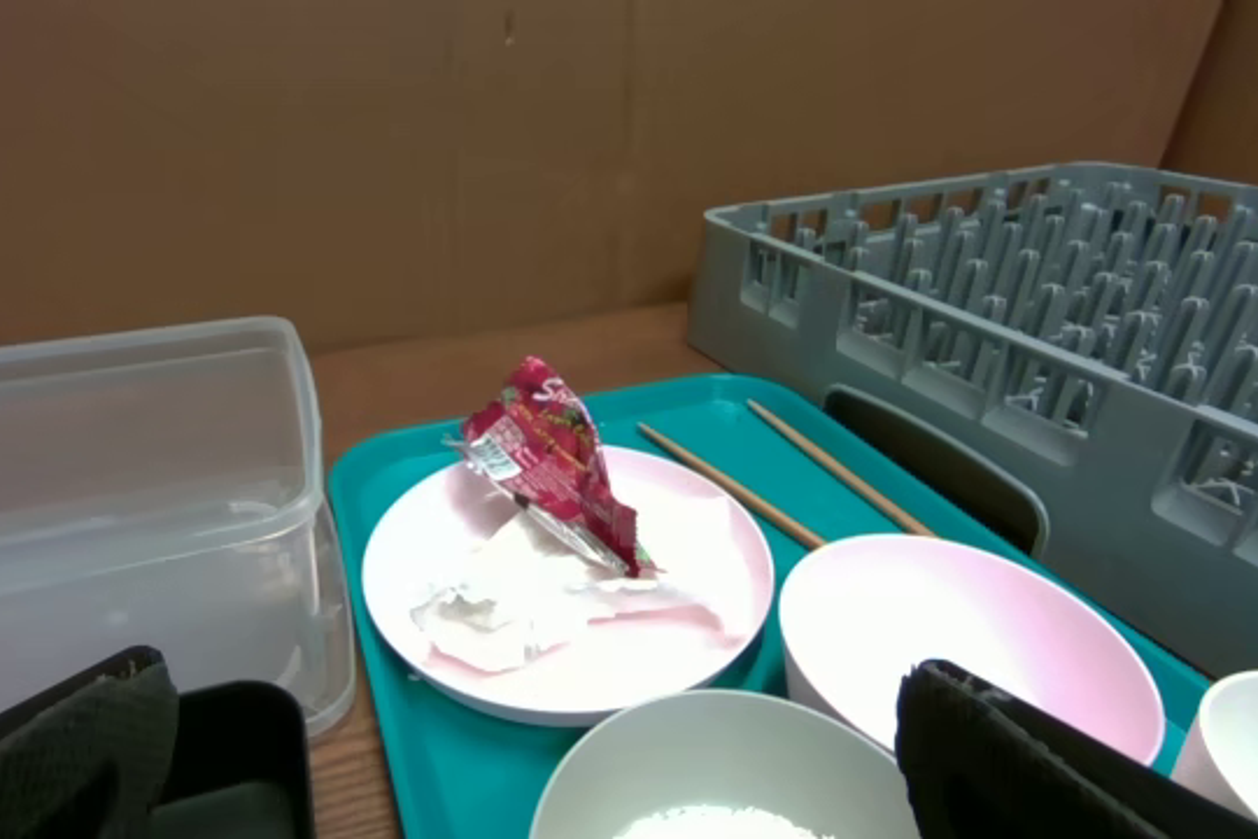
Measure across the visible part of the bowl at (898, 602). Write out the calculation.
Physical size ≈ 12.0 cm
Opposite edges: (784, 636), (1135, 655)
Size in the image = √((1135 − 784)² + (655 − 636)²) = 352 px
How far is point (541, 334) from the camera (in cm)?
63.3
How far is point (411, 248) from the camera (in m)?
0.59
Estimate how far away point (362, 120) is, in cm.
53.6
